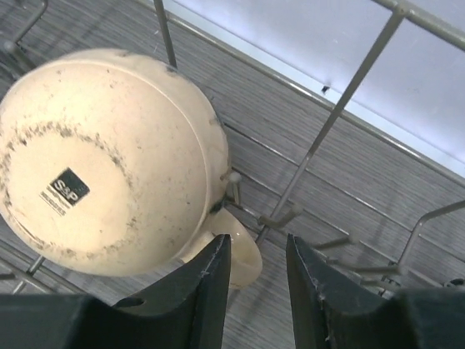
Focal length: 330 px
<question>In this picture, the mug at (115, 168) is left of the gripper or right?
a: left
b: right</question>
<answer>a</answer>
<question>how far is the hand from the rack at (17, 56) at the finger tips
a: 260mm
b: 124mm</question>
<answer>a</answer>
